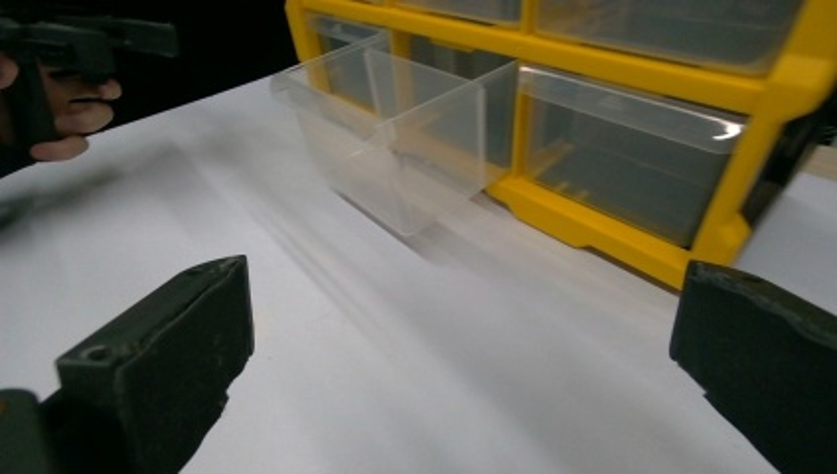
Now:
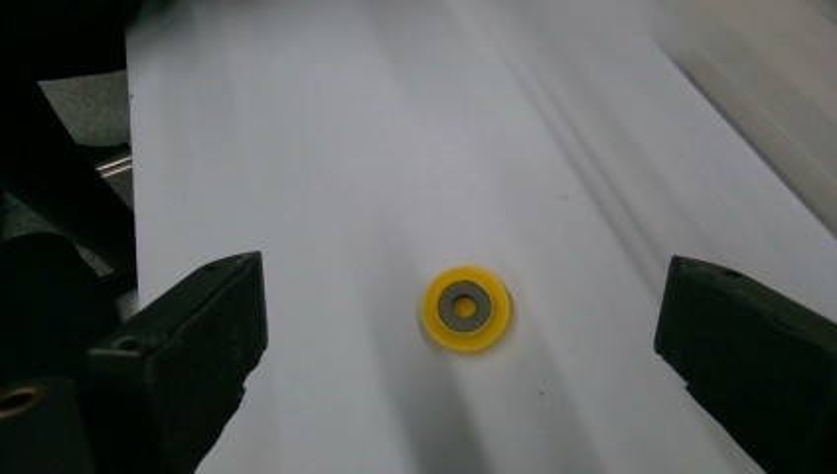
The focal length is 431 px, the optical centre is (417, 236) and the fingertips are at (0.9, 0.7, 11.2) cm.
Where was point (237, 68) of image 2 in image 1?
[66, 248]
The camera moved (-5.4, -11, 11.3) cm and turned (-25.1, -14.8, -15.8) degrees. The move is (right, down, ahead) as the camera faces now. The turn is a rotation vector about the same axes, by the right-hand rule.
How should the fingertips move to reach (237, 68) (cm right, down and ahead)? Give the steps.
In image 1: (66, 248)
Lens distortion: small
Without the rotation = (66, 248) rotated by (25.1, 14.8, 15.8) degrees = (226, -18)
Parallax in y = -18 − 68 = -86 px
Pixels from centre = -18 − 236 = -254 px
Depth = (focal length × move down − pixels from centre × move ahead) ÷ parallax = (431 × (-11) − (-254) × 11.3) ÷ (-86) = (-4741 − (-2870.2)) ÷ (-86) = -1870.8 ÷ (-86) = 21.8 cm
Right of the camera = (x − centre x) × depth ÷ focal length = (237 − 417) × 21.8 ÷ 431 = -9.1 cm
Down from the camera = (y − centre y) × depth ÷ focal length = (68 − 236) × 21.8 ÷ 431 = -8.5 cm
Offset = (right, down, depth) − fingertips = (-9.1, -8.5, 21.8) − (0.9, 0.7, 11.2) = (-10.0, -9.2, 10.6) cm
Between the fingers? no
